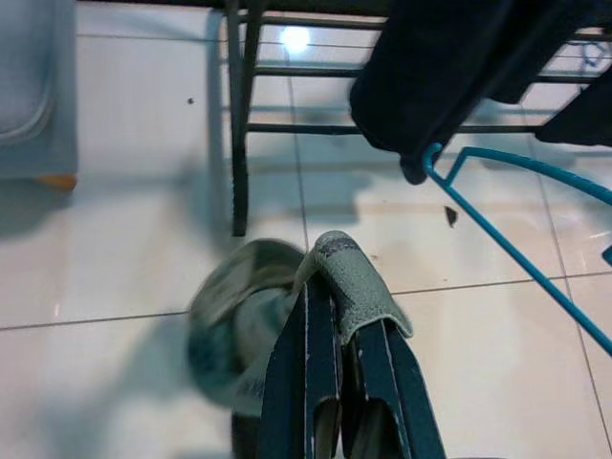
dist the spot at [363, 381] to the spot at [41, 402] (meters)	0.681
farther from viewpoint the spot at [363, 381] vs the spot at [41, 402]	spot at [41, 402]
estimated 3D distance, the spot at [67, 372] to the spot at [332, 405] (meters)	0.662
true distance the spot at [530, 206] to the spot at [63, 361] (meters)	0.944
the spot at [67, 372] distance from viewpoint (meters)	0.581
